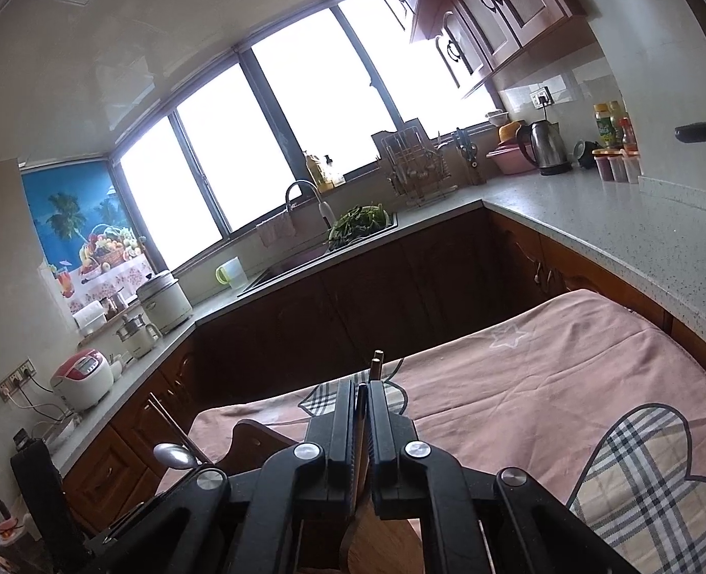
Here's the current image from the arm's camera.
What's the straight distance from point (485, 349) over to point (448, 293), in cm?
About 85.7 centimeters
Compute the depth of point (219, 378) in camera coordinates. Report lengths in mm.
About 1454 millimeters
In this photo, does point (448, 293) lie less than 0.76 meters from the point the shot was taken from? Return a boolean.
False
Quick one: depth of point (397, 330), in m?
About 1.338 meters
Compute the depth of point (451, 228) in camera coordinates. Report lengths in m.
About 1.156 meters
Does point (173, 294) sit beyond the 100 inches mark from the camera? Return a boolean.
False
